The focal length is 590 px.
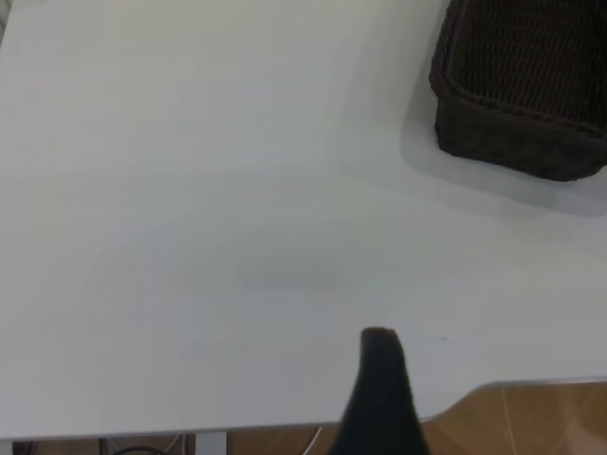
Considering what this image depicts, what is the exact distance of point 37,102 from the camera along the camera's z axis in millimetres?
599

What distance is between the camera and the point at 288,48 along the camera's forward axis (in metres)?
0.628

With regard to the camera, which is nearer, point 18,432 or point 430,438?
point 18,432

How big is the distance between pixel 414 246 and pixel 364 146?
115mm

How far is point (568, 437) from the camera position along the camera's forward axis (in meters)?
1.284

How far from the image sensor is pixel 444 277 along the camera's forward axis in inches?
19.93

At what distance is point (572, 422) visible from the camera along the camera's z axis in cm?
129.7

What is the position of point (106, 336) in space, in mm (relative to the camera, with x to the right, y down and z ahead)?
(-162, 90, 488)

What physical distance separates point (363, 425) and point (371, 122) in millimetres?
516

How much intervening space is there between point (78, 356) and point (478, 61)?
46.2 centimetres

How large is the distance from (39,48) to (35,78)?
0.040 meters

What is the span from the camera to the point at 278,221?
53.4 cm

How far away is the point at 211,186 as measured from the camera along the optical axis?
0.552 metres

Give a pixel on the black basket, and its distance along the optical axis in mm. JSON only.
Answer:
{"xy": [524, 92], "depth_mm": 577}

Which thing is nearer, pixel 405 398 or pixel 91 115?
pixel 405 398

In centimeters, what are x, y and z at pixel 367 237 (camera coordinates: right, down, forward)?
(5.8, 0.9, 52.6)

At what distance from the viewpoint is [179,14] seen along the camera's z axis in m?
0.652

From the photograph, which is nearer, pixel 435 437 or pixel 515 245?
pixel 515 245

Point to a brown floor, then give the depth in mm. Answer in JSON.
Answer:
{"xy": [533, 423], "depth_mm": 1297}
